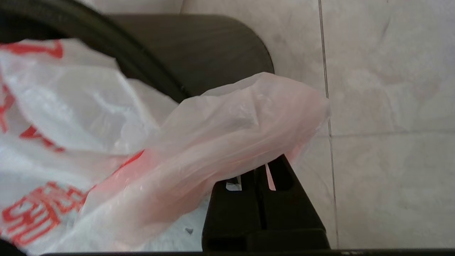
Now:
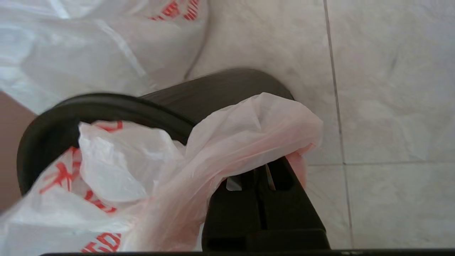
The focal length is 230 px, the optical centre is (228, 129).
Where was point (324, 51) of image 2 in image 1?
[313, 15]
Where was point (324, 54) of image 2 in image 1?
[313, 18]
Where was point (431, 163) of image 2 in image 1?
[415, 133]
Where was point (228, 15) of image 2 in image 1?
out of view
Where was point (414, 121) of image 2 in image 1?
[402, 90]
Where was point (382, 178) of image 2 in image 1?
[367, 150]
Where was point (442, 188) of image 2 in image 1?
[423, 158]
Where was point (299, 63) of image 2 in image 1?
[286, 29]
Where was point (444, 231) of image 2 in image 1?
[421, 199]
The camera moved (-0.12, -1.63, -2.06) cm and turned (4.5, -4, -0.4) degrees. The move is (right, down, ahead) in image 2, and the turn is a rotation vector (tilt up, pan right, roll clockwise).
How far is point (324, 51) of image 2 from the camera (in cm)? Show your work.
In image 1: (313, 15)
Lens distortion: small
Corrected for the turn = (313, 15) rotated by (-4.5, 4, 0.4) degrees = (329, 34)
Disparity in y = 34 - 51 = -17 px
Pixels from centre = 34 - 129 = -95 px
Depth = (focal length * move down - pixels from centre * move ahead) / disparity = (230 * (-1.63) - (-95) * (-2.06)) / (-17) = (-374.9 - 195.7) / (-17) = -570.6 / (-17) = 33.6 cm
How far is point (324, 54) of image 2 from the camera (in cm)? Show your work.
In image 1: (313, 18)
Lens distortion: small
Corrected for the turn = (313, 18) rotated by (-4.5, 4, 0.4) degrees = (329, 37)
Disparity in y = 37 - 54 = -17 px
Pixels from centre = 37 - 129 = -92 px
Depth = (focal length * move down - pixels from centre * move ahead) / disparity = (230 * (-1.63) - (-92) * (-2.06)) / (-17) = (-374.9 - 189.52) / (-17) = -564.42 / (-17) = 33.2 cm
